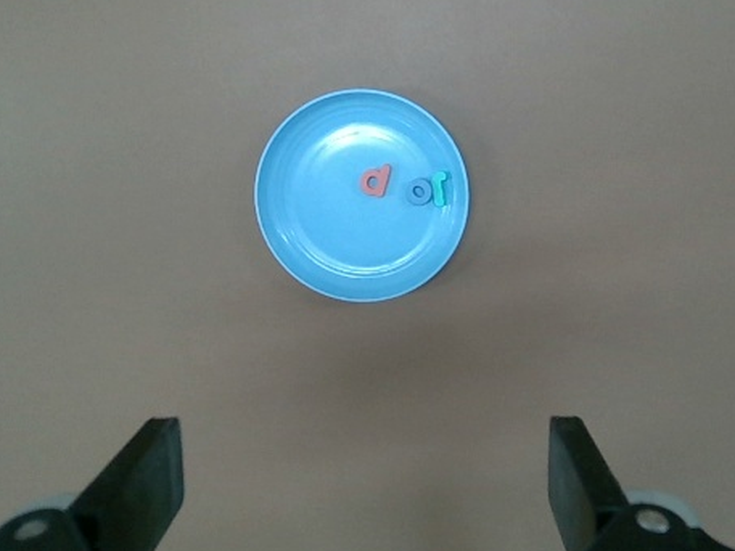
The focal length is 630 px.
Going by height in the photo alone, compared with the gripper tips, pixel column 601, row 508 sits lower.
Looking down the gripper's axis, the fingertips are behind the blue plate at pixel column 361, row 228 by 42.7 cm.
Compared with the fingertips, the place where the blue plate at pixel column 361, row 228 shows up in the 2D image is higher.
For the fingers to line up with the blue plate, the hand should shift 3.4 cm to the left.
